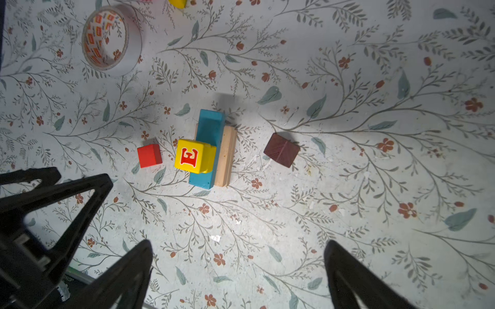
What would it take, sideways and vertically, for the arm to point at the yellow cube located at (194,156) in inches? Format: JSON Positive means right and up.
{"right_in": -1.7, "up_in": 0.2}
Range to the yellow cube located at (194,156) in inches? Format: JSON
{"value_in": 6.9}
